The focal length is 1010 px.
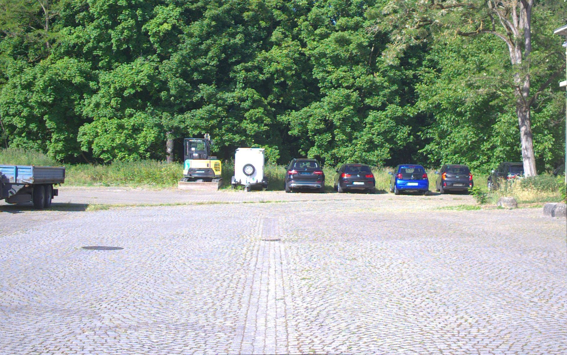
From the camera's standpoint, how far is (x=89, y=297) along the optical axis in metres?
11.2

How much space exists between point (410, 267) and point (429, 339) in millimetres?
6244

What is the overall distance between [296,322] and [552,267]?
19.3 ft

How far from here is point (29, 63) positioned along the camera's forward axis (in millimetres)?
63171

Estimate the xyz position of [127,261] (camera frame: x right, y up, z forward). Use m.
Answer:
(-2.36, -1.34, 15.50)

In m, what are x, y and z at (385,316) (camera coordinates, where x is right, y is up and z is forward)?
(1.05, -1.42, 10.18)

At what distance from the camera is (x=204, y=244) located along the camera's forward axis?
19.2 m

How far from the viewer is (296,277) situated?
46.2ft

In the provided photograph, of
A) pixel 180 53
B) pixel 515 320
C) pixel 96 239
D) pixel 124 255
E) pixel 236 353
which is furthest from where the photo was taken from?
pixel 180 53

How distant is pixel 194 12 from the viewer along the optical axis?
6390 cm

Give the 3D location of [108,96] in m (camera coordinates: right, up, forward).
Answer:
(-10.33, 4.61, 60.47)

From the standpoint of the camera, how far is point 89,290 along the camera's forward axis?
11970 millimetres

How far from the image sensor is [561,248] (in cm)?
1793

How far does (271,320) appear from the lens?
1018 cm

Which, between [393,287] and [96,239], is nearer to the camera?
[393,287]

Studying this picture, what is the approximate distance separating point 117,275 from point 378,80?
157ft

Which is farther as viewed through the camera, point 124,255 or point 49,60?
point 49,60

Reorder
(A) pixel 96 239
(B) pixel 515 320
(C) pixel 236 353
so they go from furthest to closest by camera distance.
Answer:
(A) pixel 96 239
(B) pixel 515 320
(C) pixel 236 353

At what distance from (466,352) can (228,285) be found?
17.6 feet

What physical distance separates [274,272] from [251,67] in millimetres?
46960

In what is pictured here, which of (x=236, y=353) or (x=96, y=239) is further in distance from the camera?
(x=96, y=239)

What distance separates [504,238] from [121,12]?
147ft

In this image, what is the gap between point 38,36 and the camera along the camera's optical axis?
210 ft
